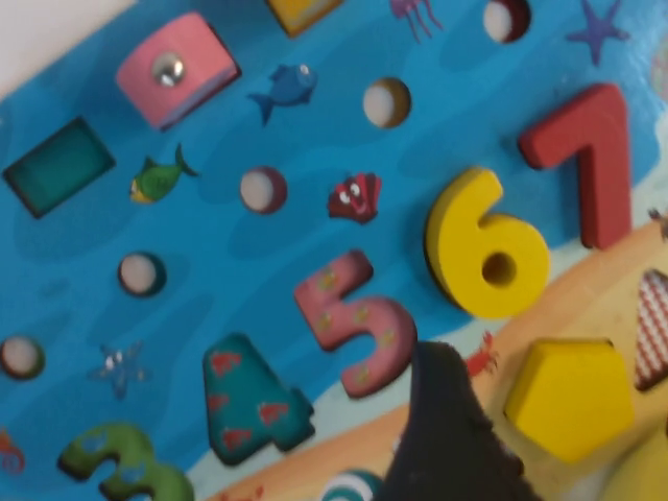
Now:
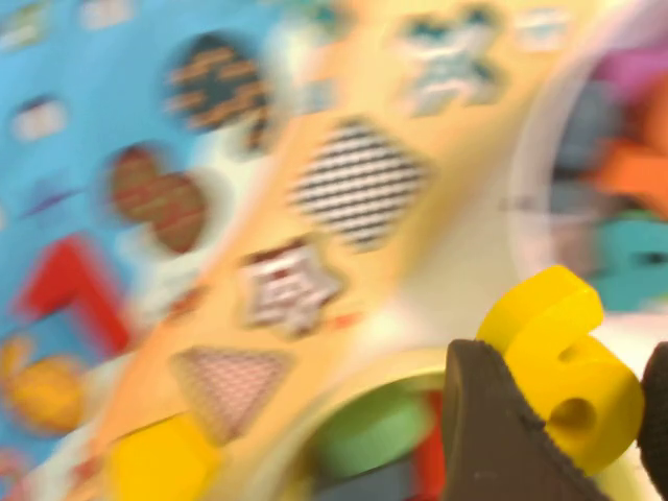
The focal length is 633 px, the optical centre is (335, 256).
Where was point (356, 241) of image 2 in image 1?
out of view
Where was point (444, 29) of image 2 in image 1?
out of view
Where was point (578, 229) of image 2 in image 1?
out of view
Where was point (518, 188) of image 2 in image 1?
out of view
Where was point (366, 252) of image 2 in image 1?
out of view
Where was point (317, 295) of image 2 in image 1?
out of view
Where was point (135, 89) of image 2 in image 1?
out of view
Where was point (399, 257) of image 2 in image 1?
out of view
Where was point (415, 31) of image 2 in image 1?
out of view
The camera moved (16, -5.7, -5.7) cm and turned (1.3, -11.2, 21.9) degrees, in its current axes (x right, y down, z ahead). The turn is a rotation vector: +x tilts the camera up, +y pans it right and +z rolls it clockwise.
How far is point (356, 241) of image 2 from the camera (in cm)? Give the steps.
Match in image 1: out of view, so can't triangulate
Depth by eye ≈ 20.9 cm
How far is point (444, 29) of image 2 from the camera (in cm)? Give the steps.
Match in image 1: out of view, so can't triangulate
Depth by eye ≈ 19.7 cm
